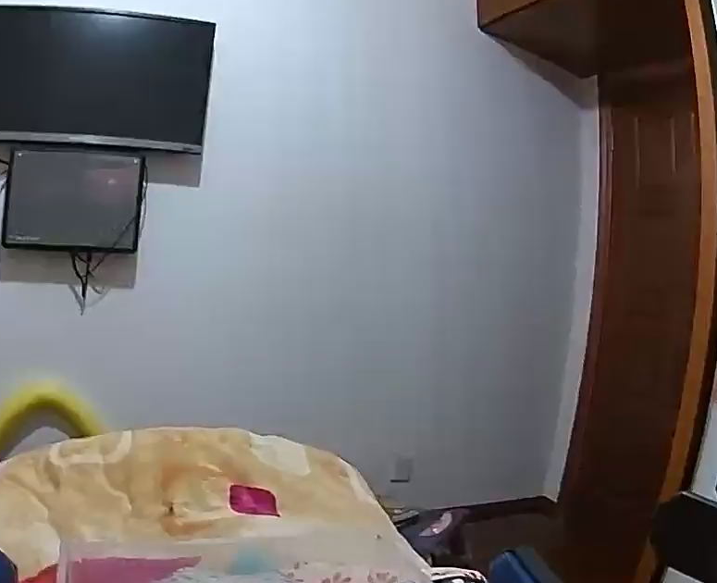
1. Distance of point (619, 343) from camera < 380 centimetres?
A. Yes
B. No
A
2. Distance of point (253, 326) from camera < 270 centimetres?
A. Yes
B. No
A
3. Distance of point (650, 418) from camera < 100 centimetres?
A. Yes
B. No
B
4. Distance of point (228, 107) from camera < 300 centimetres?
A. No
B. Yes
B
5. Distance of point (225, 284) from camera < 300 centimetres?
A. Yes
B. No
A
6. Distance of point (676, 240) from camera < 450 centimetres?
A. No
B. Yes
B
